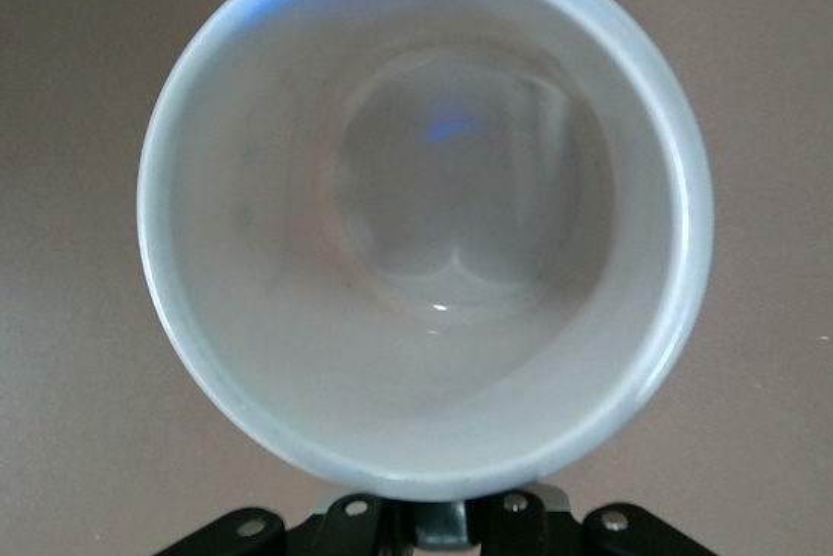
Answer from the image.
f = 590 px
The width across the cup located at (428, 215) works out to 100 millimetres.
